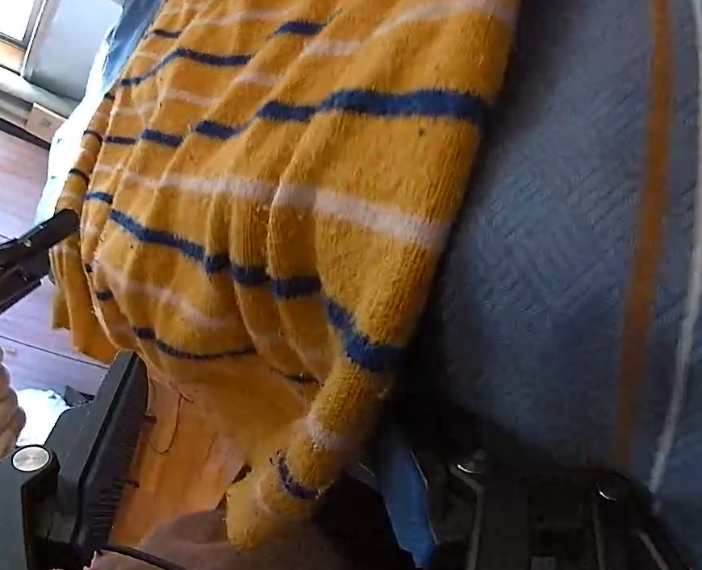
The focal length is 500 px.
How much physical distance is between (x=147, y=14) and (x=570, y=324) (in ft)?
1.827

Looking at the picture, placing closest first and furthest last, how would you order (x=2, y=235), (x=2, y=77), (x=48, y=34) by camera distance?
(x=48, y=34) → (x=2, y=77) → (x=2, y=235)

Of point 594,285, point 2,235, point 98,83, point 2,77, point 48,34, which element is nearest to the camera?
point 594,285

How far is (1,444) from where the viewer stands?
269mm

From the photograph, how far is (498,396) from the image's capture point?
9.0cm

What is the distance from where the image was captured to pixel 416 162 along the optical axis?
89 mm

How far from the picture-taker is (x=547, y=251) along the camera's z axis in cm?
7.8

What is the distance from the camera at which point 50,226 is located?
28.4 centimetres

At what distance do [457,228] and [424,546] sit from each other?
0.054 meters

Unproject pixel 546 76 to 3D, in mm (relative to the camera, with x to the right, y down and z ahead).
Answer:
(38, -37, 82)

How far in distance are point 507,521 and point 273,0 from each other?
192mm

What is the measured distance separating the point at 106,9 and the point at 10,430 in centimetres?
100.7

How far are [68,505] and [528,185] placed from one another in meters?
0.092

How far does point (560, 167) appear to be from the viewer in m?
0.077

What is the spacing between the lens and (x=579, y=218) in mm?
75

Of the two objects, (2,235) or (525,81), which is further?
(2,235)

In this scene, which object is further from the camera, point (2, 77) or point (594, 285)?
point (2, 77)

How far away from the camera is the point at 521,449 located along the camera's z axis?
0.090 metres

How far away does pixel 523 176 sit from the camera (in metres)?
0.081

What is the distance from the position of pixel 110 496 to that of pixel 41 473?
1.5 centimetres

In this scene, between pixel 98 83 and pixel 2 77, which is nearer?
pixel 98 83

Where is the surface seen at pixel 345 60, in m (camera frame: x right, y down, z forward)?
(0.000, -0.055, 0.115)

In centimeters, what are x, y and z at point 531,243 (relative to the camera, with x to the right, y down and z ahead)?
(3.1, -0.6, 8.0)
